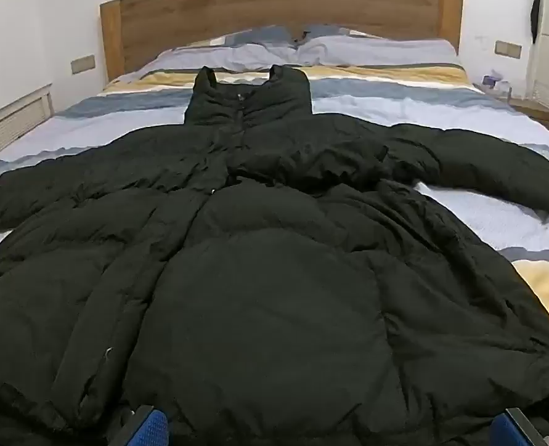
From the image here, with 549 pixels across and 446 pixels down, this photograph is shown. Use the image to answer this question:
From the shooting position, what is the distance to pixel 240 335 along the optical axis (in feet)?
0.736

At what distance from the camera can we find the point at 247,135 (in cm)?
66.6

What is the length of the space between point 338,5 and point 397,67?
533mm

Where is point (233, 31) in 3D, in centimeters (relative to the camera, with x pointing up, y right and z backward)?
(99.6, -23.9, -178.0)

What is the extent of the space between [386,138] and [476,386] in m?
0.463

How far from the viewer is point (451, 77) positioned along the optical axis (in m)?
1.397

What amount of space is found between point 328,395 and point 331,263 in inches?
5.12

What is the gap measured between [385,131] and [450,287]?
38.5cm

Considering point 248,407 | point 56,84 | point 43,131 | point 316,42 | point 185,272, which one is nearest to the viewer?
point 248,407

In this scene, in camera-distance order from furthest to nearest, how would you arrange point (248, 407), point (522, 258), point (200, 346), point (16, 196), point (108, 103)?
point (108, 103)
point (16, 196)
point (522, 258)
point (200, 346)
point (248, 407)

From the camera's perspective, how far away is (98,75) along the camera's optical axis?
1.955 metres

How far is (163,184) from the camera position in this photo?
0.487 m

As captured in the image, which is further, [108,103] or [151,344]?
[108,103]

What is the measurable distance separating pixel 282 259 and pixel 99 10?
2.193 m

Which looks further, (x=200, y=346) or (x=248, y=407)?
(x=200, y=346)

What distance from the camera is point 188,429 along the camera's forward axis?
7.18 inches

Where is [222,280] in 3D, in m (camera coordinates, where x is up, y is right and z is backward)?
(-0.040, -0.037, -0.266)

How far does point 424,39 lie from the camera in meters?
1.545

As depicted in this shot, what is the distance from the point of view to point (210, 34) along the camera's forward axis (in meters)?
1.789

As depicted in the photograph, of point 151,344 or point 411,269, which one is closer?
point 151,344

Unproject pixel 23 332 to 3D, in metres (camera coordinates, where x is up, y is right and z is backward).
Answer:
(-0.067, -0.187, -0.225)

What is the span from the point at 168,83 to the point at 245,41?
0.454m

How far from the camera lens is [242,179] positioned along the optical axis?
0.464 metres
